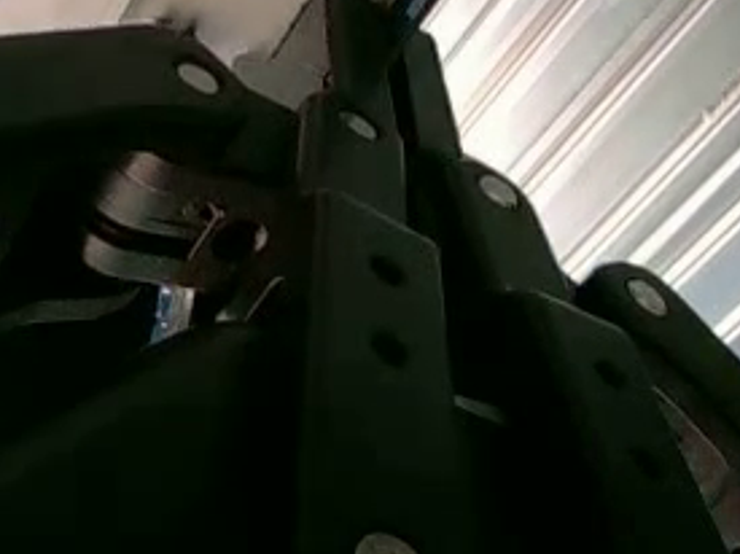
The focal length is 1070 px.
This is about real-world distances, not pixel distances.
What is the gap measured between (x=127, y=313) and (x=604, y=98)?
323 millimetres

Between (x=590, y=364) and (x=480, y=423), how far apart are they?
11mm

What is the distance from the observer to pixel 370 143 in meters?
0.123

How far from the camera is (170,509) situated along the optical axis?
0.242 ft

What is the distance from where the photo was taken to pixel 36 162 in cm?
9.7

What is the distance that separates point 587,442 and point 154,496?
36mm

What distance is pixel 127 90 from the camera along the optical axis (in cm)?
10.7

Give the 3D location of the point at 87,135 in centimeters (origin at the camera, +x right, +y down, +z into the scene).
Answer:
(-2.7, -1.4, 10.1)

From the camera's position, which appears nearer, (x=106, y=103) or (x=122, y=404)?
(x=122, y=404)

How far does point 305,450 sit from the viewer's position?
0.075m

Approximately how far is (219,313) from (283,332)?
0.82 inches

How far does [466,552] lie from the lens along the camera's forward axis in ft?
0.249

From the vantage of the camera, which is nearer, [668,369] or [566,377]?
[566,377]

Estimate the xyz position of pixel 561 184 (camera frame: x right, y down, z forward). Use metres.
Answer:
(0.075, -0.038, 0.431)

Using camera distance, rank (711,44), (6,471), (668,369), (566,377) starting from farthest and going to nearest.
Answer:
1. (711,44)
2. (668,369)
3. (566,377)
4. (6,471)

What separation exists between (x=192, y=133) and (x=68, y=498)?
0.165 feet

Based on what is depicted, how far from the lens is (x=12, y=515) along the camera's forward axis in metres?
0.067

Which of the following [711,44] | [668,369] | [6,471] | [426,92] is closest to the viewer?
[6,471]

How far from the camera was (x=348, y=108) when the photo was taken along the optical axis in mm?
127

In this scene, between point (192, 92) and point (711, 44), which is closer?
point (192, 92)

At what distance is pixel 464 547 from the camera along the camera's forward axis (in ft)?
0.249

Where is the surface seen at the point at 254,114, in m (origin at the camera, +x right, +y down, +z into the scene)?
(-0.013, -0.019, 0.122)
